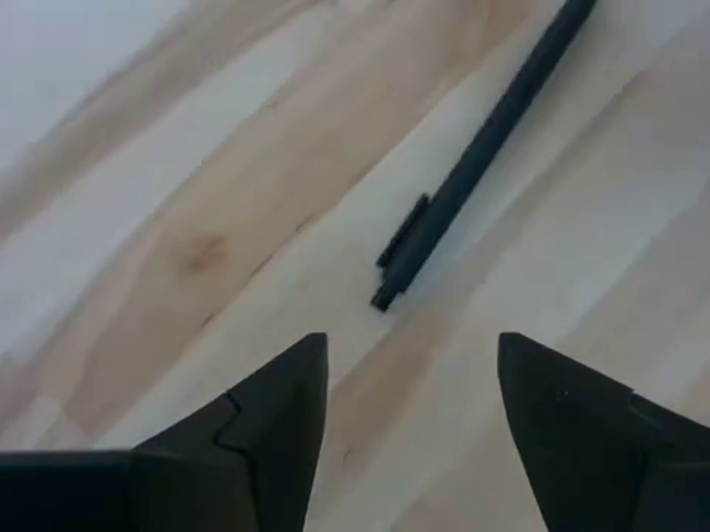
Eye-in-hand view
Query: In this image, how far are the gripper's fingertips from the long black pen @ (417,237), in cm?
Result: The gap is 6.2 cm.
